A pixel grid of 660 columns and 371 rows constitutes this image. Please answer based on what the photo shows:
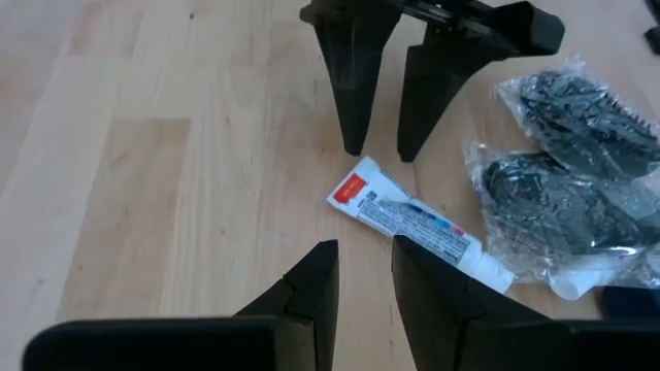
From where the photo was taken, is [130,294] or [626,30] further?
[626,30]

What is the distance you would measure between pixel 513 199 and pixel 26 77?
0.310 meters

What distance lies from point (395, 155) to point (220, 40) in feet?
0.494

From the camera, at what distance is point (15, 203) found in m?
0.181

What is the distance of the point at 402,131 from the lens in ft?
0.651

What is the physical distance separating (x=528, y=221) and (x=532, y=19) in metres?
0.105

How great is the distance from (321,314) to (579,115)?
0.774 feet

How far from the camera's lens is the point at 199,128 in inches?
8.21

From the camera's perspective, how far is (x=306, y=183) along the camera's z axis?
0.199 m

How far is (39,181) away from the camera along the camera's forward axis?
0.612ft

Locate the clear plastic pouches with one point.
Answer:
(562, 196)

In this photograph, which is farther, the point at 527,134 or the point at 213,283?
the point at 527,134

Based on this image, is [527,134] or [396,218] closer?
[396,218]

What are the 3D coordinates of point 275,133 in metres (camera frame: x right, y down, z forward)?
(-0.036, -0.035, 0.211)

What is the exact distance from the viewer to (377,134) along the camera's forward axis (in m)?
0.217

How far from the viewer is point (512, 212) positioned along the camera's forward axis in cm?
18.1

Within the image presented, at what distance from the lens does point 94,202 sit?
7.26 inches

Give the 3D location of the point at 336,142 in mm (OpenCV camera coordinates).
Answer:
(3, -29, 212)
